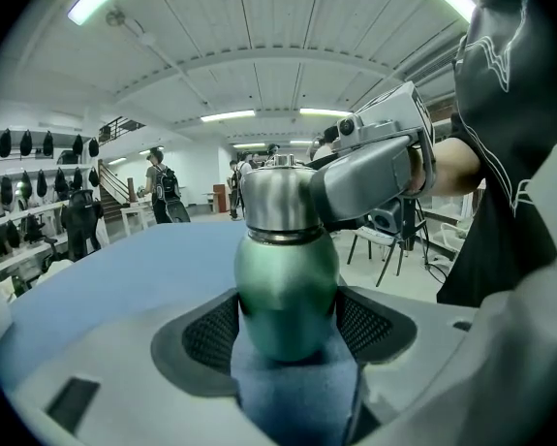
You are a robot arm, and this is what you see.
Can you tell if point (214, 181) is more than 3 m away from the camera?
yes
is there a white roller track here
no
Which is closest to the camera between point (344, 89) and point (211, 201)?
point (344, 89)
Give a pixel on the lid, and its distance along the optical axis in metres. Don't guess: give 'N/A' if it isn't shown.
(277, 199), 0.09 m
